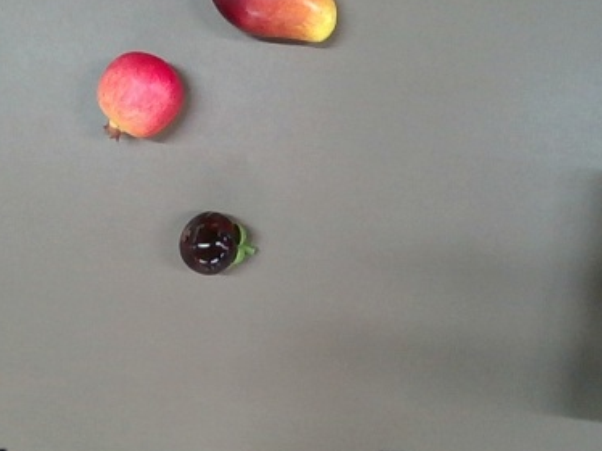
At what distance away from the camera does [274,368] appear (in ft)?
2.168

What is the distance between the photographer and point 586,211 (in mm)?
642

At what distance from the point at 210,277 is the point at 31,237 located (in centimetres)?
19.9

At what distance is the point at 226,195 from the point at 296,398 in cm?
22.9

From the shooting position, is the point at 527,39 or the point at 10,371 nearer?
the point at 527,39

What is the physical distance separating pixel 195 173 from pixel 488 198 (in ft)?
0.962

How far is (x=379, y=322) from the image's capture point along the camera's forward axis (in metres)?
0.655

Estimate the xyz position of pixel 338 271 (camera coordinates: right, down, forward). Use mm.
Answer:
(37, 48, 648)

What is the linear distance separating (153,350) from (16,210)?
211mm

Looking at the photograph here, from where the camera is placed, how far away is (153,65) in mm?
567

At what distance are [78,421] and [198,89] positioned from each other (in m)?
0.387

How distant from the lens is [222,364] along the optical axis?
2.167 feet

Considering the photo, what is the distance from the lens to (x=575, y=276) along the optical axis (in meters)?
0.649

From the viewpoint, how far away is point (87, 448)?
26.48 inches

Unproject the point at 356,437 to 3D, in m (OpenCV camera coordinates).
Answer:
(0.058, 0.227, 0.670)

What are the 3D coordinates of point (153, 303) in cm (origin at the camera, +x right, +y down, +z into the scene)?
(-15.8, 8.4, 65.3)

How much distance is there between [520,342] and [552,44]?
0.959 ft

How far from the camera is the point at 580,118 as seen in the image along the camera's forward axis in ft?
2.069

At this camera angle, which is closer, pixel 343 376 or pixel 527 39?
pixel 527 39

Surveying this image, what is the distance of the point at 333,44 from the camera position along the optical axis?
622 millimetres
